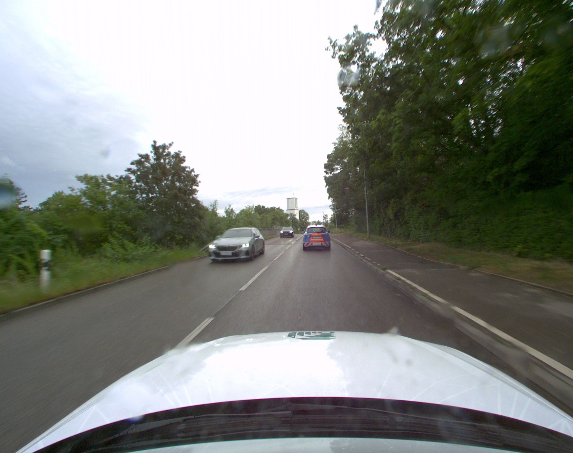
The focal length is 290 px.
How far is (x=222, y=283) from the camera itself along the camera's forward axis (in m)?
8.08

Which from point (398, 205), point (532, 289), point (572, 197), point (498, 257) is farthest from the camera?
point (398, 205)

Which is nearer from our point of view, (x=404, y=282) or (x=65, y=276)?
(x=404, y=282)

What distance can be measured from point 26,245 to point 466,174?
60.8 feet

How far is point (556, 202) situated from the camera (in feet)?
25.3

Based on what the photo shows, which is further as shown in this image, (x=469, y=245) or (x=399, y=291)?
(x=469, y=245)

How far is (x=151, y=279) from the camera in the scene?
9210 mm

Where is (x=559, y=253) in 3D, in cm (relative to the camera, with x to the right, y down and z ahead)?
(723, 70, 708)

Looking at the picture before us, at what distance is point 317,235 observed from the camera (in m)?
16.7

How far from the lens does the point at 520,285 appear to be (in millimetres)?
5630

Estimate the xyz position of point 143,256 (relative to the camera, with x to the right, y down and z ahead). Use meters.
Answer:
(-5.41, 1.12, 11.46)

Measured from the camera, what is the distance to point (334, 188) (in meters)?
36.7

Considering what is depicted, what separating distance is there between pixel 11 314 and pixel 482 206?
1358 cm

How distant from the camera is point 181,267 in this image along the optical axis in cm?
1166

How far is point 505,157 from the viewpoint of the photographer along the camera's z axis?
1183 cm

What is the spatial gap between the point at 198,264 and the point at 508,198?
12.1 m

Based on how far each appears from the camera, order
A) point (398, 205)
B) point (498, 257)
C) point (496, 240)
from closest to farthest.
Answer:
1. point (498, 257)
2. point (496, 240)
3. point (398, 205)

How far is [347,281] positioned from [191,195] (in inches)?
486

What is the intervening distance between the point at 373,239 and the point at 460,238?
10.2 metres

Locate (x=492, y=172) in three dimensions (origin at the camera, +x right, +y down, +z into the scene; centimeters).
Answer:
(726, -186, 954)

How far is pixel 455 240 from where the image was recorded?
40.3 feet

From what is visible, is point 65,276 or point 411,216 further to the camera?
point 411,216

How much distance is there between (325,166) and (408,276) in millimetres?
34451
